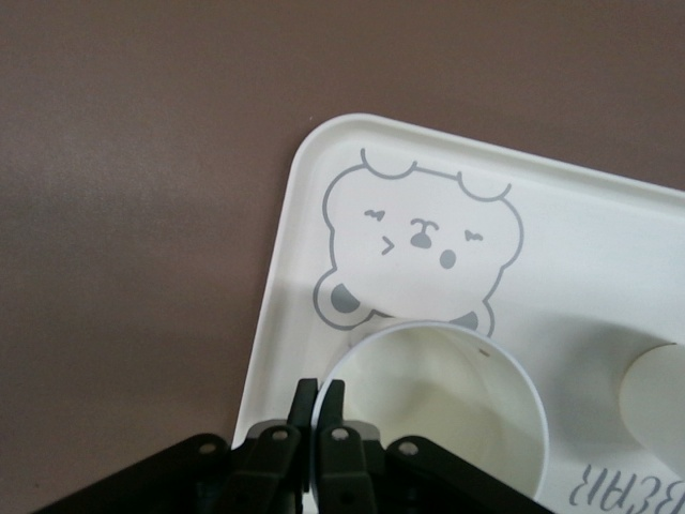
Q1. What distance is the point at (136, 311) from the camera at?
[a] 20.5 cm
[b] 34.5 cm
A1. [a] 20.5 cm

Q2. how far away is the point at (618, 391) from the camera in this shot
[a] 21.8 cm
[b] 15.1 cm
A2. [a] 21.8 cm

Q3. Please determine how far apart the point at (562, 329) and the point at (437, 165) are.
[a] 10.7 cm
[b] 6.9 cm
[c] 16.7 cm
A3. [a] 10.7 cm

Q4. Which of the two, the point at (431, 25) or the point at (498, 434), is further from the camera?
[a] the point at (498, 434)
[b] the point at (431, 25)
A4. [b] the point at (431, 25)

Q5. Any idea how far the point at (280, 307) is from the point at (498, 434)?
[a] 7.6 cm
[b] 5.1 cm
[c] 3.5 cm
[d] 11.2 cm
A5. [d] 11.2 cm

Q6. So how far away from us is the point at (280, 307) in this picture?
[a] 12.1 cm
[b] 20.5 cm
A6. [b] 20.5 cm

